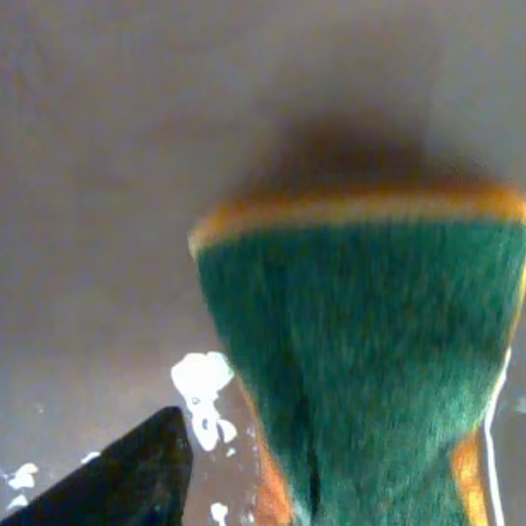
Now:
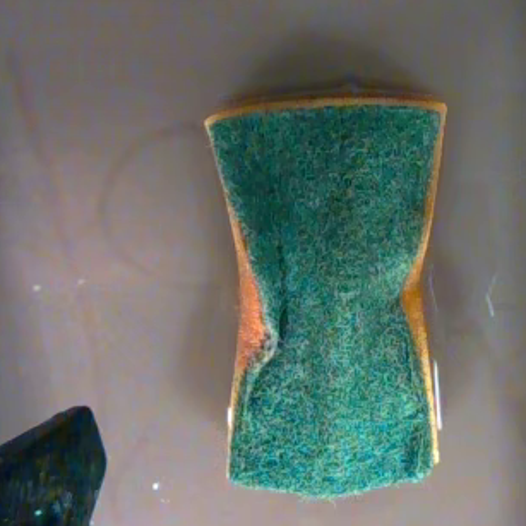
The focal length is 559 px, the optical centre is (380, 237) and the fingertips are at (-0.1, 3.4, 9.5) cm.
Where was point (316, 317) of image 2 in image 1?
[353, 512]
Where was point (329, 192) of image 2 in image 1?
[370, 348]
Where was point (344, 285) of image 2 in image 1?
[390, 475]
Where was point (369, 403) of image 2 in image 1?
out of view
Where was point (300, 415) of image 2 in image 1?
out of view
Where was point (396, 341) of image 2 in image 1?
[448, 524]
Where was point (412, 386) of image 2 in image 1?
out of view
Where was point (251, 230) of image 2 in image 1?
[261, 389]
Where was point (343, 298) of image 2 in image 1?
[389, 495]
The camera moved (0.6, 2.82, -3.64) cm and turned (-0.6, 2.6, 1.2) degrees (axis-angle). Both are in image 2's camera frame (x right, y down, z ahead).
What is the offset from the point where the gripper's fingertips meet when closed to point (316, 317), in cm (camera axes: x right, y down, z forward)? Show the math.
Match in image 1: (353, 512)
Lens distortion: small
With the camera's turn undone = (353, 512) rotated by (0.6, -2.6, -1.2) degrees = (333, 506)
Shift in y = 506 − 317 = 189 px
Pixels from centre = 506 − 237 = 269 px
Depth = (focal length × move down − pixels from centre × move ahead) / shift = (559 × 2.82 − 269 × (-3.64)) / 189 = (1576.38 − (-979.16)) / 189 = 2555.54 / 189 = 13.5 cm
Right of the camera = (x − centre x) × depth / focal length = (316 − 380) × 13.5 / 559 = -1.5 cm
Down from the camera = (y − centre y) × depth / focal length = (317 − 237) × 13.5 / 559 = 1.9 cm
From the fingertips = (right, down, depth) − fingertips = (-1.5, 1.9, 13.5) − (-0.1, 3.4, 9.5) = (-1.4, -1.5, 4.0) cm
Between the fingers? no
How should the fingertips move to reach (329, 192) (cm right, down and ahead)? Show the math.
Match in image 1: (370, 348)
Lens distortion: small
With the camera's turn undone = (370, 348) rotated by (0.6, -2.6, -1.2) degrees = (347, 343)
Shift in y = 343 − 192 = 151 px
Pixels from centre = 343 − 237 = 106 px
Depth = (focal length × move down − pixels from centre × move ahead) / shift = (559 × 2.82 − 106 × (-3.64)) / 151 = (1576.38 − (-385.84)) / 151 = 1962.22 / 151 = 13.0 cm
Right of the camera = (x − centre x) × depth / focal length = (329 − 380) × 13.0 / 559 = -1.2 cm
Down from the camera = (y − centre y) × depth / focal length = (192 − 237) × 13.0 / 559 = -1.0 cm
From the fingertips = (right, down, depth) − fingertips = (-1.2, -1.0, 13.0) − (-0.1, 3.4, 9.5) = (-1.1, -4.4, 3.5) cm
Between the fingers? no
